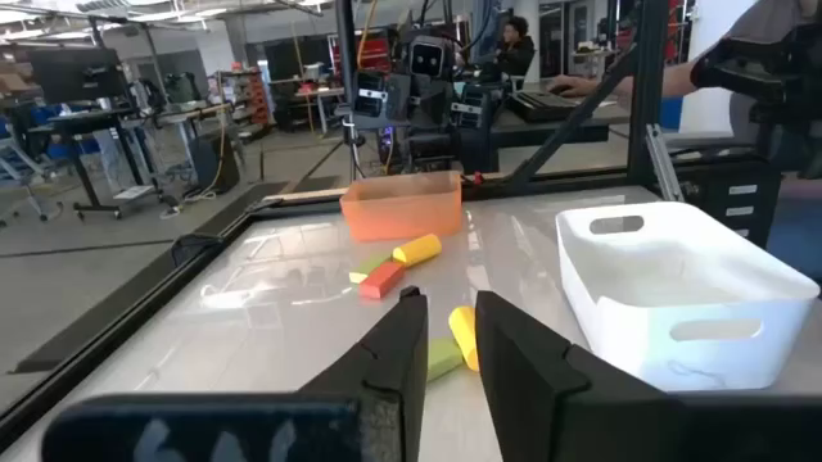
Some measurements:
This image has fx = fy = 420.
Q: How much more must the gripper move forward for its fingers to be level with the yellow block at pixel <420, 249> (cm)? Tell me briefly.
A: About 35.5 cm along the axis.
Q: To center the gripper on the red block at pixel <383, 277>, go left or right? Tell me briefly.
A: Should be left.
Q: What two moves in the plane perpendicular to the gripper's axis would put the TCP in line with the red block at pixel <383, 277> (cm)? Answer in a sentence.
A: Aligning the claw with the red block at pixel <383, 277> in the gripper frame takes 4.5 cm to the left and 13.9 cm down.
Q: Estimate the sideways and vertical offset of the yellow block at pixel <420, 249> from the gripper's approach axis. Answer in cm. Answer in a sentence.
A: It's 0.5 cm to the left and 12.7 cm down in the gripper's frame.
